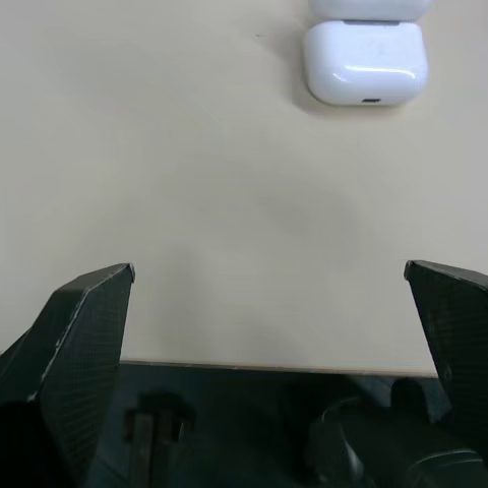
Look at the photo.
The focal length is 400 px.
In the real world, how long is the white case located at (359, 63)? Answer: I make the white case located at (359, 63) about 49 millimetres.
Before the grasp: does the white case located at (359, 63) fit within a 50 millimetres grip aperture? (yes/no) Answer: yes
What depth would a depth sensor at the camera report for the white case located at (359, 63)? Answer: 161 millimetres.
